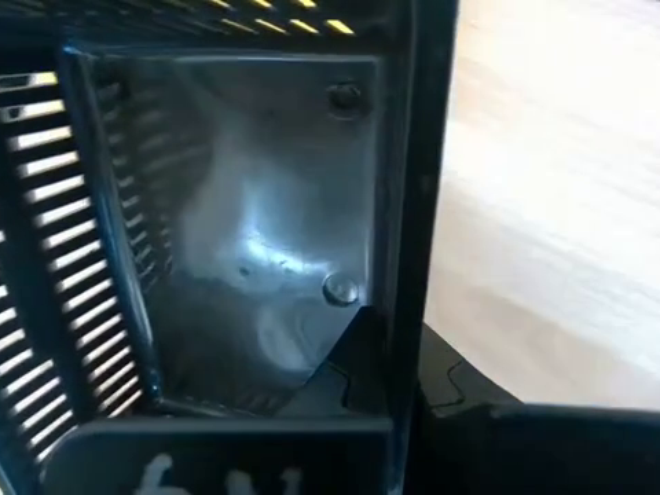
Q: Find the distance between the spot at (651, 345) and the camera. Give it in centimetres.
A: around 16.6cm
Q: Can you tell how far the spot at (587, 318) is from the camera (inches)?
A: around 6.8in
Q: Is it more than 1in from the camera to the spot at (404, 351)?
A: yes
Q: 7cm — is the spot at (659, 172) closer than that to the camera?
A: no
